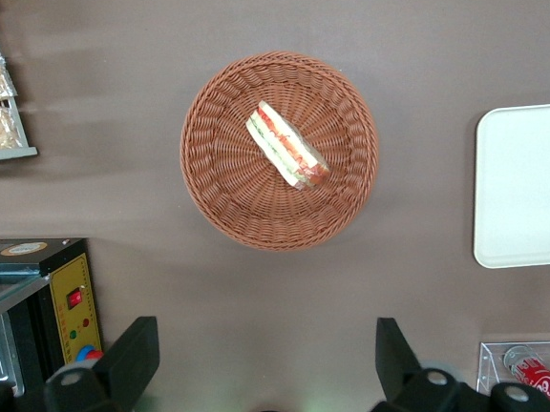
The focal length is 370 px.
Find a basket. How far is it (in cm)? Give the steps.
Position in the image: (219, 194)
Edges: (179, 151), (378, 151)
Size in pixels = 378 - 179 = 199 px
True size: about 29.3 cm
Distance from the camera = focal length * true size / size in pixels = 370 * 29.3 / 199 = 54.5 cm
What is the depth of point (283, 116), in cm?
56.4
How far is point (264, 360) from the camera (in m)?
0.687
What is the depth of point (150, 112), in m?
0.590
